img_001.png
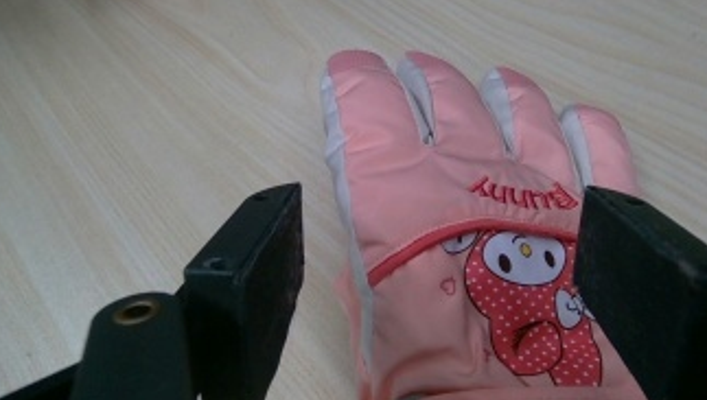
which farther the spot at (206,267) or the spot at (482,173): The spot at (482,173)
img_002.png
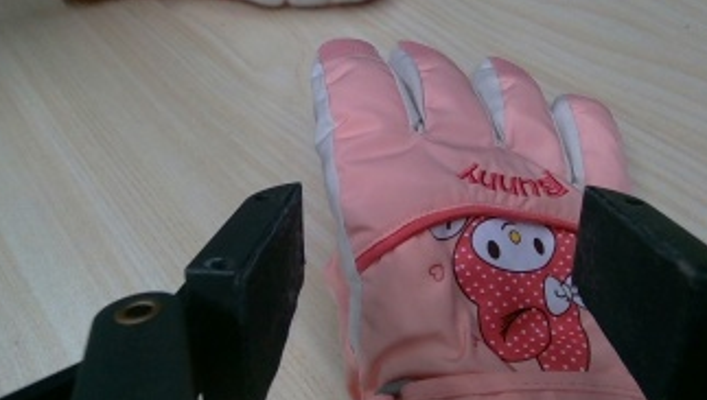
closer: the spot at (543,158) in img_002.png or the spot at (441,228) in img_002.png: The spot at (441,228) in img_002.png
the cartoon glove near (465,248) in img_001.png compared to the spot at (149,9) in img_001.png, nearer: The cartoon glove near (465,248) in img_001.png
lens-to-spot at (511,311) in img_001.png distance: 110 millimetres
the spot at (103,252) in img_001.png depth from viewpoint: 196 millimetres
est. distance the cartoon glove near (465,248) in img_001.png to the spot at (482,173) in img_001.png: 24 millimetres
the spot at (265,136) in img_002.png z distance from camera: 209 millimetres
